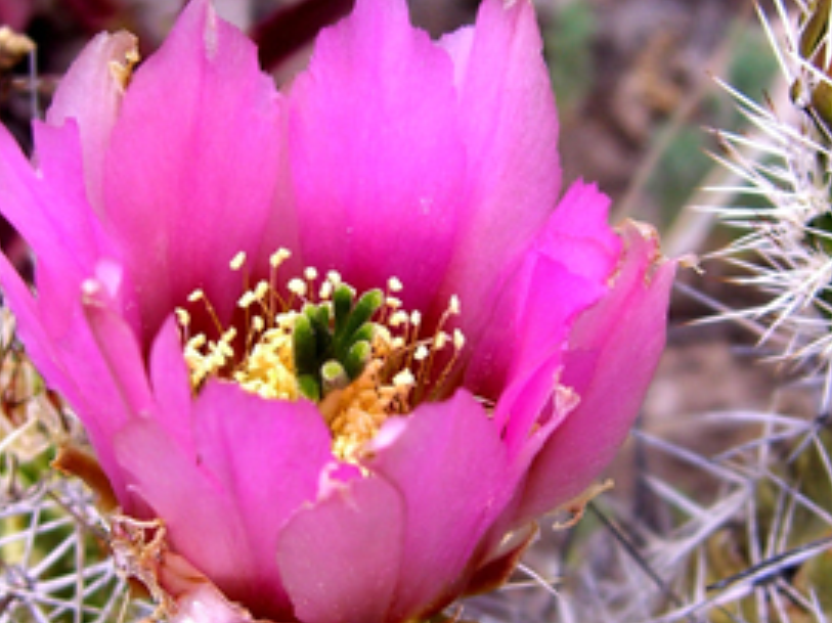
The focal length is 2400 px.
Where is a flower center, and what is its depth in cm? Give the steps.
Pixel: (323, 348)
Endpoints: (179, 320), (452, 372)
Size in pixels = sqrt((452 - 179)^2 + (372 - 320)^2) = 278 px
True size: about 2.8 cm
Distance from the camera = focal length * true size / size in pixels = 2400 * 2.8 / 278 = 24.2 cm
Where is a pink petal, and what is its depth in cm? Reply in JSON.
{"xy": [379, 148], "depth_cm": 23.4}
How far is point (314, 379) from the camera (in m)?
0.240
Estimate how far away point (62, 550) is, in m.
0.253
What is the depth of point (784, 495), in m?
0.268
